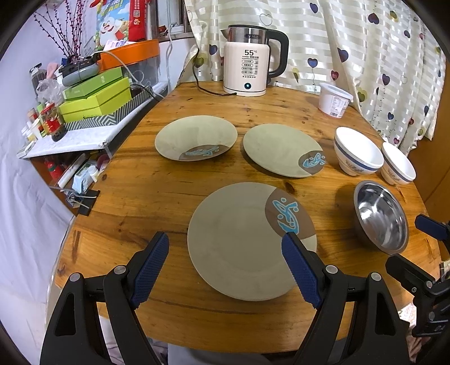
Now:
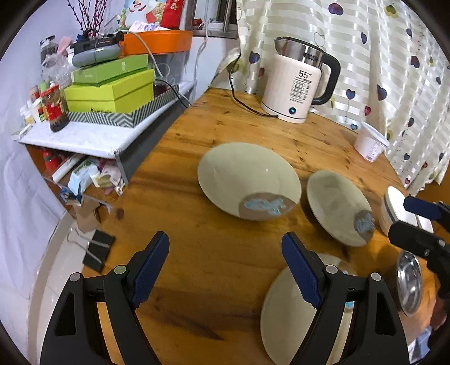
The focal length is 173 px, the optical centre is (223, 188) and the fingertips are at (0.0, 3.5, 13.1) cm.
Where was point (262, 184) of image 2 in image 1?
[205, 140]
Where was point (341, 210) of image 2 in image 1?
[284, 153]
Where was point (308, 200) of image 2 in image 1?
[244, 146]
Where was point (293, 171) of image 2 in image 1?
[233, 127]
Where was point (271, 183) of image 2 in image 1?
[213, 138]
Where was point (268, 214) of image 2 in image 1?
[202, 156]
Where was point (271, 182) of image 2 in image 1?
[212, 138]
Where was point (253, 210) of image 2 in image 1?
[191, 155]
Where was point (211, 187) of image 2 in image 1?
[165, 148]
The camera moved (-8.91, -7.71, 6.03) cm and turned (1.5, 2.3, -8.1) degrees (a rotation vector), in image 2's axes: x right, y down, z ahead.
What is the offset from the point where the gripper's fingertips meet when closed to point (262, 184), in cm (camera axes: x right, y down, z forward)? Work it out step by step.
In image 1: (205, 140)
Lens distortion: small
With the camera's turn undone = (205, 140) rotated by (-1.5, -2.3, 8.1) degrees = (205, 142)
Parallax in x = 205 − 262 = -57 px
Pixels from centre = 205 − 223 = -18 px
Depth = (focal length × move right − pixels from centre × move ahead) / parallax = (173 × (-8.91) − (-18) × 6.03) / (-57) = (-1541.43 − (-108.54)) / (-57) = -1432.89 / (-57) = 25.1 cm
Right of the camera = (x − centre x) × depth / focal length = (262 − 223) × 25.1 / 173 = 5.7 cm
Down from the camera = (y − centre y) × depth / focal length = (184 − 188) × 25.1 / 173 = -0.6 cm
Offset = (right, down, depth) − fingertips = (5.7, -0.6, 25.1) − (0.0, 3.5, 13.1) = (5.7, -4.1, 12.0) cm
If I closed now, would that point be between the fingertips? no
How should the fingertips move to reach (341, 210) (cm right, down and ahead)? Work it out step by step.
In image 1: (284, 153)
Lens distortion: too large to triangulate
Depth ≈ 23.1 cm
Right of the camera ≈ 19.0 cm
Down from the camera ≈ 3.7 cm
Offset = (right, down, depth) − fingertips = (19.0, 3.7, 23.1) − (0.0, 3.5, 13.1) = (19.0, 0.2, 10.0) cm
If I closed now, would that point be between the fingertips? no
